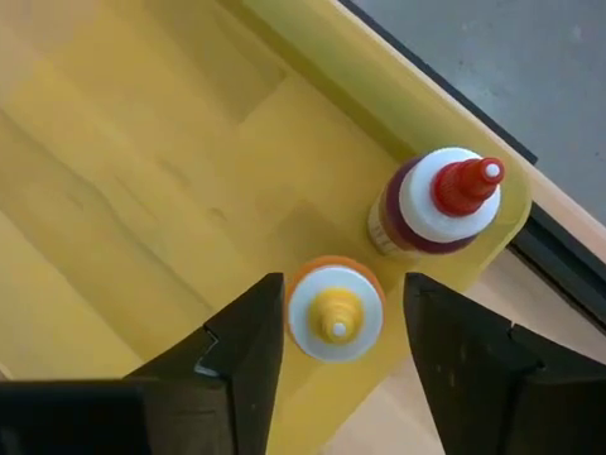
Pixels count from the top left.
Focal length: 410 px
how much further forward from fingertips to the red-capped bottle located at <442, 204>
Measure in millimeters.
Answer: I'd say 19 mm.
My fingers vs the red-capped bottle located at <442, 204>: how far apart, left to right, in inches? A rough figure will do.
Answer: For the red-capped bottle located at <442, 204>: 1 in right.
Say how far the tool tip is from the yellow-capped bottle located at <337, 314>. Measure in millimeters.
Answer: Something like 9 mm.
